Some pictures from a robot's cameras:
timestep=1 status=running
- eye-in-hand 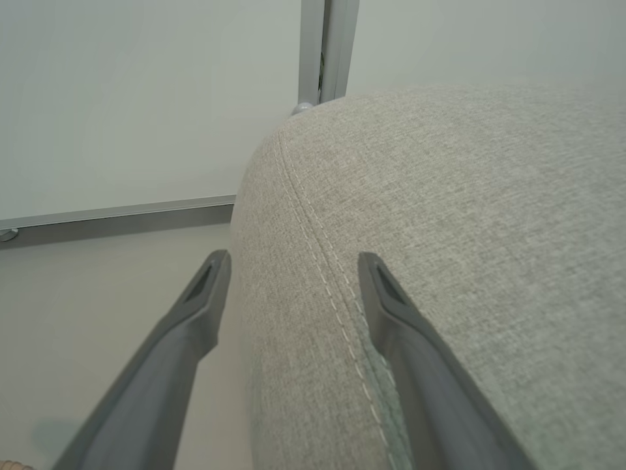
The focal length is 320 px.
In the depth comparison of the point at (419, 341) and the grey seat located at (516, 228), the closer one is the point at (419, 341).
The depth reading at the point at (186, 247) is 60.5cm.
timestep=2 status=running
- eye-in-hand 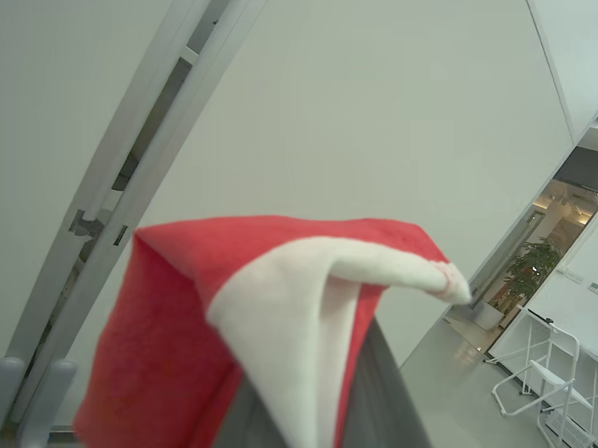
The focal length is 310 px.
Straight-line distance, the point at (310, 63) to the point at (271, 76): 6.6cm.
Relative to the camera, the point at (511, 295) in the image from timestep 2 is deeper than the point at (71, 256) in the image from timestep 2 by 299.2cm.
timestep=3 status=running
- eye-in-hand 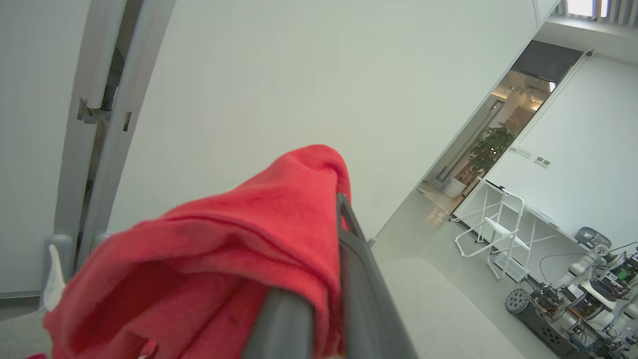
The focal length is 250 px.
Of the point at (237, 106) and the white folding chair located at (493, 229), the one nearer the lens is the point at (237, 106).
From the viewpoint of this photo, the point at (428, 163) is 98.0cm away.
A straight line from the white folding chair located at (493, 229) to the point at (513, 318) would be 102.4cm long.
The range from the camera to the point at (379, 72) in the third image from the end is 52.6cm.
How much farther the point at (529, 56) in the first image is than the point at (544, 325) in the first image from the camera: 48.0cm.
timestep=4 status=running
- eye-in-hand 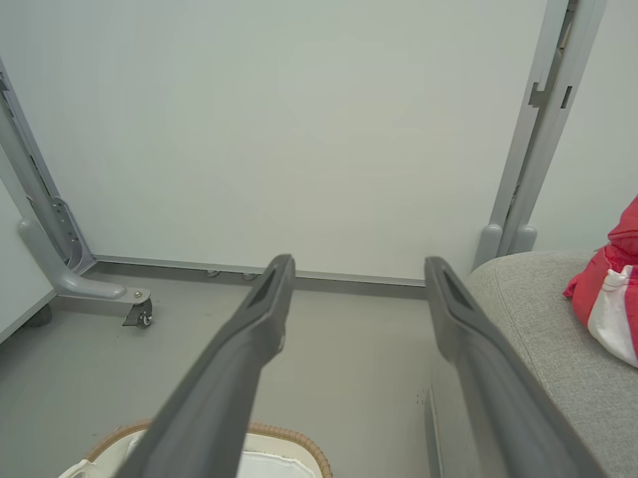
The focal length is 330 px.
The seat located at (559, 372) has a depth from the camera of 24.0cm.
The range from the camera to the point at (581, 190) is 57.9cm.
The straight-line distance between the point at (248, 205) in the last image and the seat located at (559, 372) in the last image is 63.8cm.
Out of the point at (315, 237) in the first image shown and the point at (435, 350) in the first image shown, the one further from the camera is the point at (315, 237) in the first image shown.
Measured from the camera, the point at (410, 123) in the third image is 76.7cm away.
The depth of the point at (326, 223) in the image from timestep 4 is 72.4cm.
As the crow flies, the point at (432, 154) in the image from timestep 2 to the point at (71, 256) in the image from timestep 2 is 68.5cm.
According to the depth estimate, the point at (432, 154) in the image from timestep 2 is 66.0cm from the camera.
